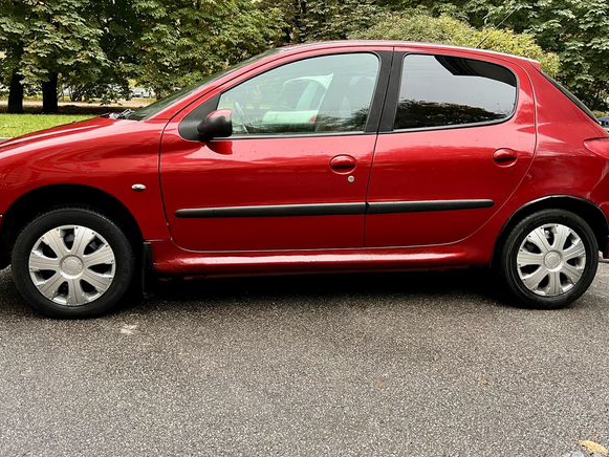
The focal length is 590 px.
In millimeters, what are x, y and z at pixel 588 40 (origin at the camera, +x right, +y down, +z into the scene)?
(12179, -8075, 25210)

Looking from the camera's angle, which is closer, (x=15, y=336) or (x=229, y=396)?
(x=229, y=396)

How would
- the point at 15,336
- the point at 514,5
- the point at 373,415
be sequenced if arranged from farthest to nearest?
the point at 514,5
the point at 15,336
the point at 373,415

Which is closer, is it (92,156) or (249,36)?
(92,156)

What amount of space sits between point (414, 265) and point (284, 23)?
83.2ft

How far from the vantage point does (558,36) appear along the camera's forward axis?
83.5ft

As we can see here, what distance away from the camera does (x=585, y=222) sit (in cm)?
387

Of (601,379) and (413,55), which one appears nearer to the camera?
(601,379)

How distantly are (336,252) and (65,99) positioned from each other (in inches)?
2541

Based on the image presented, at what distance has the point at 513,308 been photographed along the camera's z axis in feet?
13.0

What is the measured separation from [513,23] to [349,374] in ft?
83.4

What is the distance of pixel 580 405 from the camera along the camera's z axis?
107 inches

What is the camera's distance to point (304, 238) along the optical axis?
12.0 feet

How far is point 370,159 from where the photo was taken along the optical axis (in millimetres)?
3603

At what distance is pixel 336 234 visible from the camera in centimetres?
367

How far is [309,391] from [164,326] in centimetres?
115

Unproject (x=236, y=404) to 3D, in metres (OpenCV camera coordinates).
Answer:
(-0.31, 0.79, 2.66)

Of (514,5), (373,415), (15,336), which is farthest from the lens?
(514,5)

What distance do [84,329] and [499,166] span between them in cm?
272

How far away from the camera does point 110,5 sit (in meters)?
25.4

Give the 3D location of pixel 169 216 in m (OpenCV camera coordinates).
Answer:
(-0.81, -0.07, 3.52)

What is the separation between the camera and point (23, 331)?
3.36 meters

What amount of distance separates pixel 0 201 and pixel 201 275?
1251mm
